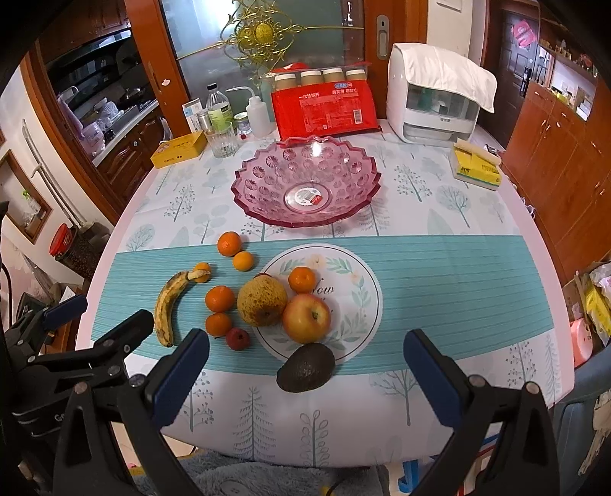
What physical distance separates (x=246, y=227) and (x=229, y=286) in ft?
0.413

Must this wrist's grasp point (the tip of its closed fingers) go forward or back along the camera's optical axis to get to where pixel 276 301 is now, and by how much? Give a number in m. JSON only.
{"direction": "forward", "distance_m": 0.165}

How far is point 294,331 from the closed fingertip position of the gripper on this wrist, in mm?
155

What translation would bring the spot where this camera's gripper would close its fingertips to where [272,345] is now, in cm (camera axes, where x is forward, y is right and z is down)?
(18.8, -5.0, 8.2)

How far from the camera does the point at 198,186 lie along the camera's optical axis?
0.529 meters

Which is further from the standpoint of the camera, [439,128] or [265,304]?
[439,128]

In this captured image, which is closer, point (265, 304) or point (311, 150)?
point (265, 304)

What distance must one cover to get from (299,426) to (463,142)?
0.670m

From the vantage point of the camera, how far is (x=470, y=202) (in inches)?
16.76

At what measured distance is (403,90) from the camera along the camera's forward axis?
1.381ft

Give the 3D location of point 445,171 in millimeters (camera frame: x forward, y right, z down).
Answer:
(487, 357, -234)

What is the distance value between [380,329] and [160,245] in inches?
18.28

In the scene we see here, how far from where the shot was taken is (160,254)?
426 mm

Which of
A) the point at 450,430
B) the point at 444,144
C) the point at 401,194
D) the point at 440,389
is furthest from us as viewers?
the point at 444,144

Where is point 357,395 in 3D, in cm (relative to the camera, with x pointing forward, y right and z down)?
(27.1, 6.9, 17.8)

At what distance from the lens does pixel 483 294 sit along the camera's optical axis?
1.044ft

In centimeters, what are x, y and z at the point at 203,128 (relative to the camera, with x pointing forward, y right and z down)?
(62.3, -33.8, -44.1)

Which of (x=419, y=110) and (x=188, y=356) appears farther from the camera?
(x=419, y=110)

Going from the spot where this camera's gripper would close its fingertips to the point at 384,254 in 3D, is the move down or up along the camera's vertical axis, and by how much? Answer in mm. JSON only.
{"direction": "up", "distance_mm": 50}

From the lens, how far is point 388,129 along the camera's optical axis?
60.1 cm

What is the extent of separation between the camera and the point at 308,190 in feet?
1.536

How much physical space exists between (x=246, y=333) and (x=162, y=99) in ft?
2.797

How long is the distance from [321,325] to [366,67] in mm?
665

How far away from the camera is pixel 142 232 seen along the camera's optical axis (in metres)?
0.470

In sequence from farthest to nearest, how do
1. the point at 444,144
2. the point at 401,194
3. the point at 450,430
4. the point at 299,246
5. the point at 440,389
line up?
the point at 444,144 → the point at 401,194 → the point at 299,246 → the point at 450,430 → the point at 440,389

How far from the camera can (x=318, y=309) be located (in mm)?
288

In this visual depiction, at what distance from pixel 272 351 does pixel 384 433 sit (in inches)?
7.81
